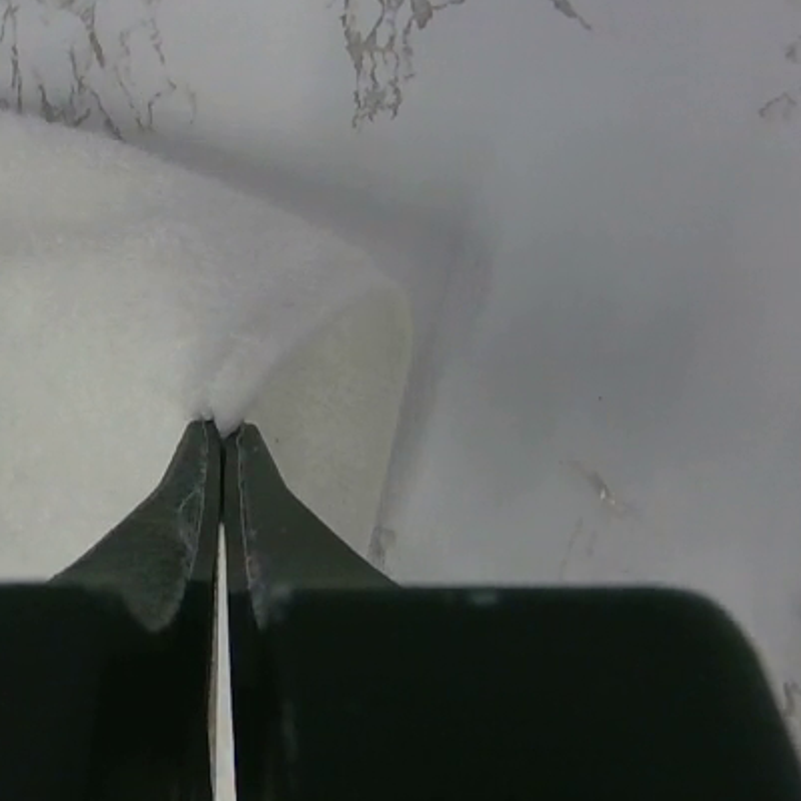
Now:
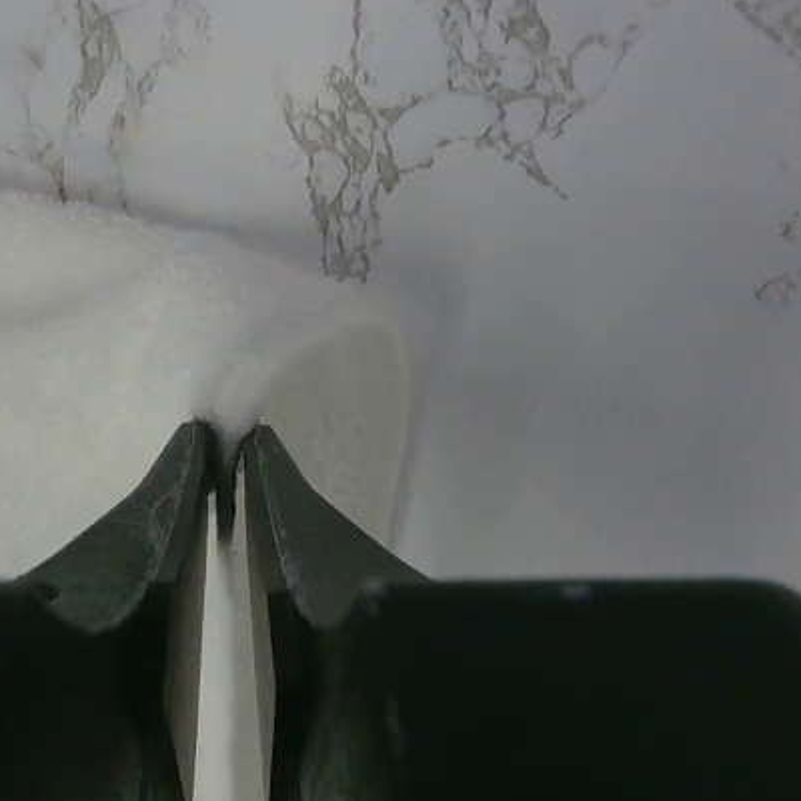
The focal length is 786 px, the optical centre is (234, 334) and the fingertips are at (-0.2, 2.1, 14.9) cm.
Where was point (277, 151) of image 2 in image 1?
out of view
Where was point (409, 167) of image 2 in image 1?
[442, 3]
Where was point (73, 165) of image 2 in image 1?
[104, 10]
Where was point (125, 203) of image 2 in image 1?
[157, 49]
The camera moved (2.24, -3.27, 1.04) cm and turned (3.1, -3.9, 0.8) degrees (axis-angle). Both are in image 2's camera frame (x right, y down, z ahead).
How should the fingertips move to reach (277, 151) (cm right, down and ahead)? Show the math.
Same point in image 1: out of view, so can't triangulate
Estimated depth ≈ 19.2 cm
Right of the camera = (x − centre x) × depth ÷ focal length = (277 − 234) × 19.2 ÷ 786 = 1.1 cm
Down from the camera = (y − centre y) × depth ÷ focal length = (151 − 334) × 19.2 ÷ 786 = -4.5 cm
From the fingertips = (right, down, depth) − fingertips = (1.1, -4.5, 19.2) − (-0.2, 2.1, 14.9) = (1.3, -6.6, 4.3) cm
Between the fingers? no
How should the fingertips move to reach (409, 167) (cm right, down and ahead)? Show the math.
Same point in image 1: (442, 3)
Lens distortion: small
Without the rotation = (442, 3) rotated by (-3.1, 3.9, -0.8) degrees = (491, 43)
Shift in y = 43 − 167 = -124 px
Pixels from centre = 43 − 334 = -291 px
Depth = (focal length × move down − pixels from centre × move ahead) ÷ shift = (786 × (-3.27) − (-291) × 1.04) ÷ (-124) = (-2570.22 − (-302.64)) ÷ (-124) = -2267.58 ÷ (-124) = 18.3 cm
Right of the camera = (x − centre x) × depth ÷ focal length = (409 − 234) × 18.3 ÷ 786 = 4.1 cm
Down from the camera = (y − centre y) × depth ÷ focal length = (167 − 334) × 18.3 ÷ 786 = -3.9 cm
From the fingertips = (right, down, depth) − fingertips = (4.1, -3.9, 18.3) − (-0.2, 2.1, 14.9) = (4.3, -6.0, 3.4) cm
Between the fingers? no
